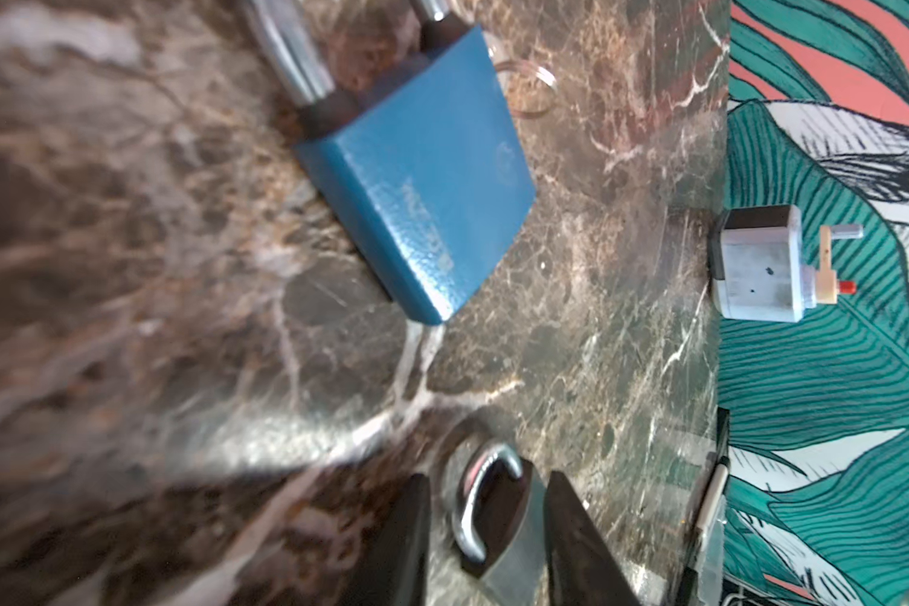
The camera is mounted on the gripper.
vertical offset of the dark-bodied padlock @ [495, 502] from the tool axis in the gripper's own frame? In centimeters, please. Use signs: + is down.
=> 2.0
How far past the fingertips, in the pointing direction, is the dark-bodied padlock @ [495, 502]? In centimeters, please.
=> 1.3
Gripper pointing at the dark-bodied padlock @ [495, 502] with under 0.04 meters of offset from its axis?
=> yes
